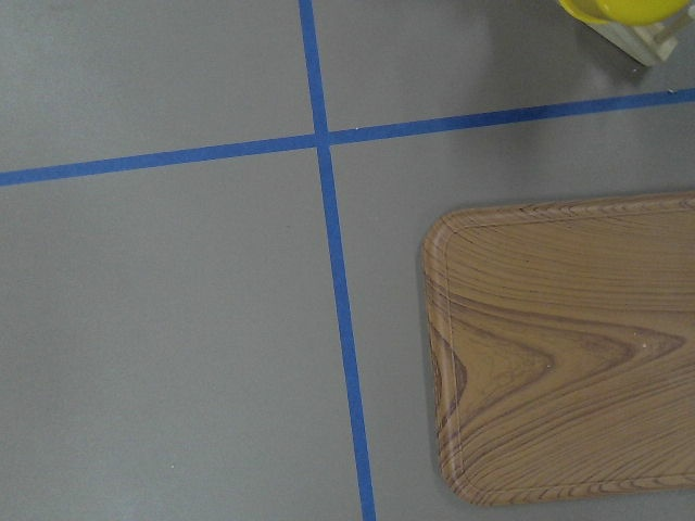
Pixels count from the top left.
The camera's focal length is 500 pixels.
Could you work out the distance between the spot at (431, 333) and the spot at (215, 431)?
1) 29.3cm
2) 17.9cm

2) 17.9cm

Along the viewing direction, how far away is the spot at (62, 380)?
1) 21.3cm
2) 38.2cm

2) 38.2cm

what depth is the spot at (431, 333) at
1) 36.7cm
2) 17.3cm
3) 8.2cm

1) 36.7cm

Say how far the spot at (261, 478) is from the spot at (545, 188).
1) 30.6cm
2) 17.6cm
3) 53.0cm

1) 30.6cm

